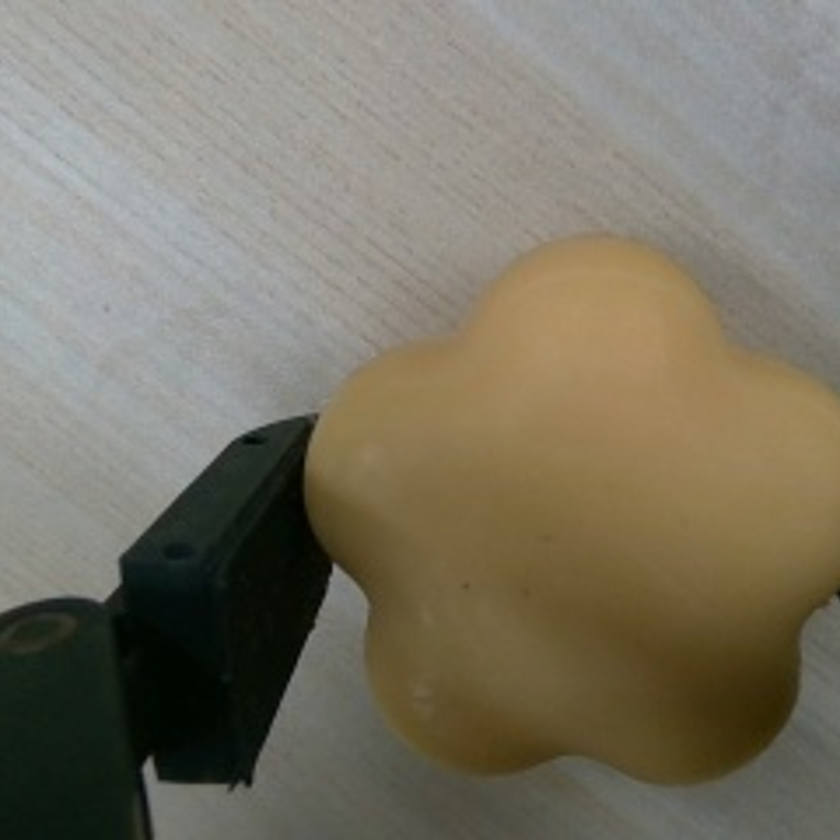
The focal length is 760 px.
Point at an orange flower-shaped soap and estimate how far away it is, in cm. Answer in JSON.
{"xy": [596, 495], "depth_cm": 6.8}
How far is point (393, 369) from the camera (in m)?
0.08
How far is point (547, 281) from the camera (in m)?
0.07
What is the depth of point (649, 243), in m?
0.11
